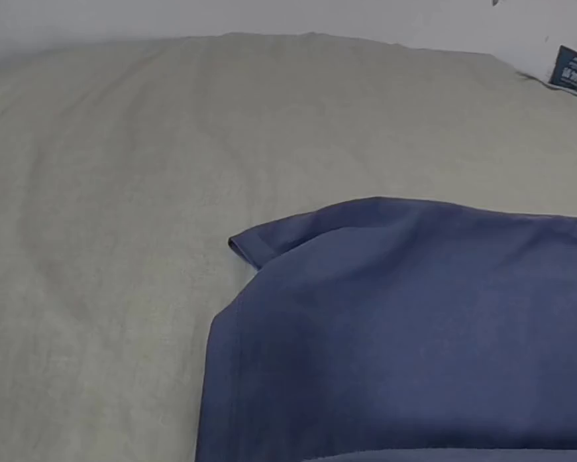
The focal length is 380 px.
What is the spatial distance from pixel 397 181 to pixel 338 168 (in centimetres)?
5.2

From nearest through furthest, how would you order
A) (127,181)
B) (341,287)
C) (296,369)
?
(296,369), (341,287), (127,181)

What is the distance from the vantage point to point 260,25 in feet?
2.832

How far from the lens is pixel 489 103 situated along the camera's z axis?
0.537m

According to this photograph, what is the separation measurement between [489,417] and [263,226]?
0.182m

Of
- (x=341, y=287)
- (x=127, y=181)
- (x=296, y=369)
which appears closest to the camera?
(x=296, y=369)

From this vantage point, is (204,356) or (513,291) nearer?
(204,356)

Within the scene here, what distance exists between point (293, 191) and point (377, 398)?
0.573ft

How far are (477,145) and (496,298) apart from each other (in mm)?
240

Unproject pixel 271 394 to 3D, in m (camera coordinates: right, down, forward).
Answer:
(-0.008, 0.079, 0.171)

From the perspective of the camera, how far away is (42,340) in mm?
191

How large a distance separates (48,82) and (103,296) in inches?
23.08

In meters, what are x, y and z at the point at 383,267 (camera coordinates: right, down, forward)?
(0.059, 0.021, 0.230)

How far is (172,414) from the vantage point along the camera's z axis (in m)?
0.164

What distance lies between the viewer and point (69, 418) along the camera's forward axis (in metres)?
0.157

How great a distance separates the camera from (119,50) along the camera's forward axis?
72.0cm

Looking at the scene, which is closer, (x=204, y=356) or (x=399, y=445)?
(x=399, y=445)

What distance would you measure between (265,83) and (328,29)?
494mm

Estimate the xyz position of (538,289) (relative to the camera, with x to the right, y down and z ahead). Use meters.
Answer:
(0.186, 0.031, 0.239)

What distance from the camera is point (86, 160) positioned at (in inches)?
13.33

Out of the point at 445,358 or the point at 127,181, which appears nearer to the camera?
the point at 445,358

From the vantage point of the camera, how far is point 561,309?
8.94 inches

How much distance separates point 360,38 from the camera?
2.646 ft
